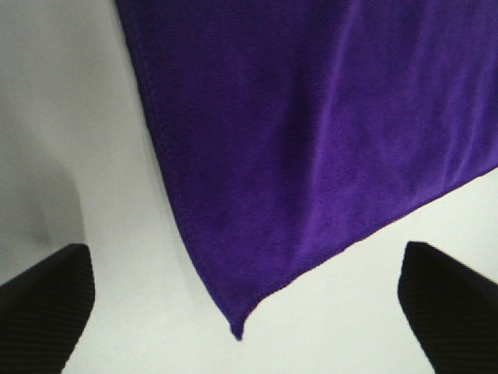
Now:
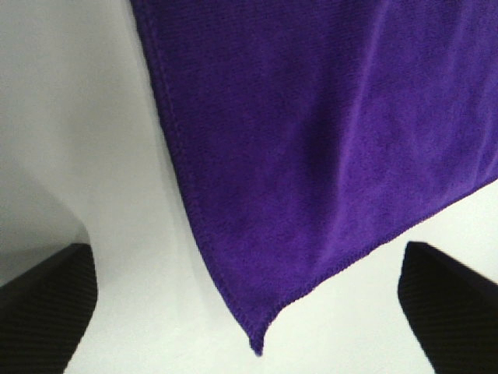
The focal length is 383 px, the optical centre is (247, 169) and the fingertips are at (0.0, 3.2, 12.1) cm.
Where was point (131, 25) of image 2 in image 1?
[120, 39]
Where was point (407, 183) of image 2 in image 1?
[377, 185]
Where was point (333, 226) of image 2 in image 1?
[308, 222]
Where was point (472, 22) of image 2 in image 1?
[432, 40]
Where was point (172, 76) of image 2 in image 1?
[157, 83]
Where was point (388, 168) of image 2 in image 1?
[359, 170]
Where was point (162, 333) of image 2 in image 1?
[149, 319]
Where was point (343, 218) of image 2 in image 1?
[318, 215]
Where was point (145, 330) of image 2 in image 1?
[134, 316]
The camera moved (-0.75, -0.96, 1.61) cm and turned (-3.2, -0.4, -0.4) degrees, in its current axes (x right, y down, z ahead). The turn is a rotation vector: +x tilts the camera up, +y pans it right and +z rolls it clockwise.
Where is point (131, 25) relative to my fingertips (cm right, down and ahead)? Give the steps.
Match in image 1: (120, 39)
Lens distortion: small
With the camera's turn undone = (120, 39) rotated by (3.2, 0.4, 0.4) degrees = (121, 14)
Parallax in y = 14 - 25 = -11 px
Pixels from centre = 14 - 169 = -155 px
Depth = (focal length * move down - pixels from centre * move ahead) / parallax = (383 * (-0.96) - (-155) * 1.61) / (-11) = (-367.68 - (-249.55)) / (-11) = -118.13 / (-11) = 10.7 cm
Right of the camera = (x - centre x) * depth / focal length = (131 - 247) * 10.7 / 383 = -3.2 cm
Down from the camera = (y - centre y) * depth / focal length = (25 - 169) * 10.7 / 383 = -4.0 cm
Offset = (right, down, depth) - fingertips = (-3.2, -4.0, 10.7) - (0.0, 3.2, 12.1) = (-3.2, -7.2, -1.4) cm
Would the fingertips close on that exact spot? no
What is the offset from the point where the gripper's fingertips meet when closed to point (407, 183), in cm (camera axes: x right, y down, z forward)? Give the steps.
Match in image 1: (377, 185)
Lens distortion: small
With the camera's turn undone = (377, 185) rotated by (3.2, 0.4, 0.4) degrees = (380, 165)
Parallax in x = 380 - 407 = -27 px
Pixels from centre = 380 - 247 = 133 px
Depth = (focal length * move right - pixels from centre * move ahead) / parallax = (383 * (-0.75) - 133 * 1.61) / (-27) = (-287.25 - 214.13) / (-27) = -501.38 / (-27) = 18.6 cm
Right of the camera = (x - centre x) * depth / focal length = (407 - 247) * 18.6 / 383 = 7.8 cm
Down from the camera = (y - centre y) * depth / focal length = (183 - 169) * 18.6 / 383 = 0.7 cm
Offset = (right, down, depth) - fingertips = (7.8, 0.7, 18.6) - (0.0, 3.2, 12.1) = (7.8, -2.5, 6.5) cm
Would the fingertips close on that exact spot? no
